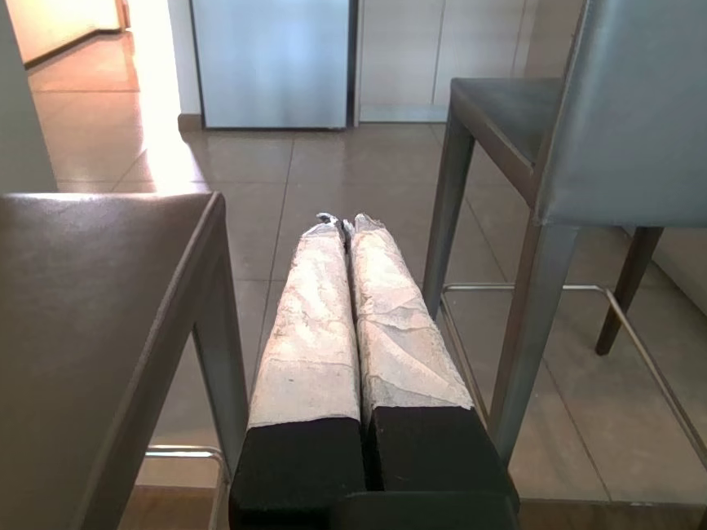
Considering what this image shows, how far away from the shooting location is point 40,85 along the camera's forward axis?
2.89m

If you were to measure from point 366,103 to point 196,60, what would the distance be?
757 mm

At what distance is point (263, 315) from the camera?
1.25 m

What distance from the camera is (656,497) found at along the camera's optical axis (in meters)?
0.91

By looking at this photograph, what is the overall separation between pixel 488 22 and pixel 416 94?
38.7 centimetres

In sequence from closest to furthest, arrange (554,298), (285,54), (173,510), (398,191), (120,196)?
(120,196), (554,298), (173,510), (398,191), (285,54)

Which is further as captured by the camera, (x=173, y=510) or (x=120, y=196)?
(x=173, y=510)

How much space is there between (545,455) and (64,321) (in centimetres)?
87.8

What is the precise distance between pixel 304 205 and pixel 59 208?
1297 millimetres

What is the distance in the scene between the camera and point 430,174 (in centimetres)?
196.5

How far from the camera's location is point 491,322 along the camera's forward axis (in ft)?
4.18

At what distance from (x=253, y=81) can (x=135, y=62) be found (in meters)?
1.65

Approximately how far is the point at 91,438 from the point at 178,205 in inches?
9.52

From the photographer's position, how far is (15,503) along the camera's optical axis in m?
0.22

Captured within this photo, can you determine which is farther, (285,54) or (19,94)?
(285,54)

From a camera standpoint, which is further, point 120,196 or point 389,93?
point 389,93

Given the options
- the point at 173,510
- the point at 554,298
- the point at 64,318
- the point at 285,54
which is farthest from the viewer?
the point at 285,54

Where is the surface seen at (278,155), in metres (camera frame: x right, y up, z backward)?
(-0.298, 0.432, -2.079)

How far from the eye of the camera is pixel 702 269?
4.111 feet

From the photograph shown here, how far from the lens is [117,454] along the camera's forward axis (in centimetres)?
25.4

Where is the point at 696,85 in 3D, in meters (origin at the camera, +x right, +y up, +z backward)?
(0.285, 0.151, -0.475)

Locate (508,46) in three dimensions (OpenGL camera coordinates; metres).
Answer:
(0.629, 0.897, -2.258)

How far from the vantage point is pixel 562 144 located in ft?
1.67
